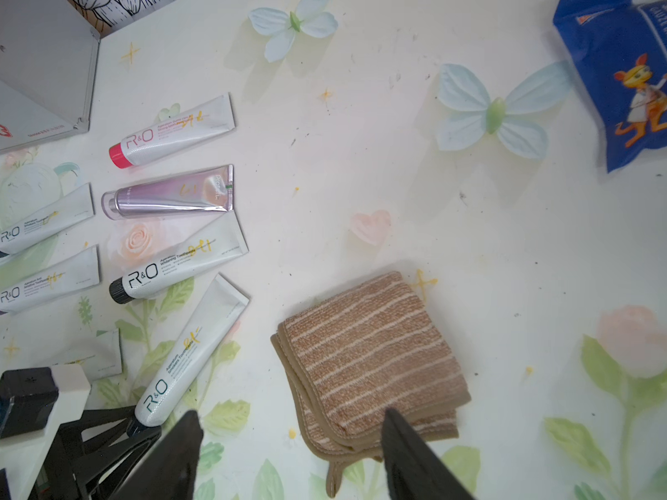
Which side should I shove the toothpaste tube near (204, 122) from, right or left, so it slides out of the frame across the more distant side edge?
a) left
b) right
a) left

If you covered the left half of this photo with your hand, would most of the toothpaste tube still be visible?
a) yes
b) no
b) no

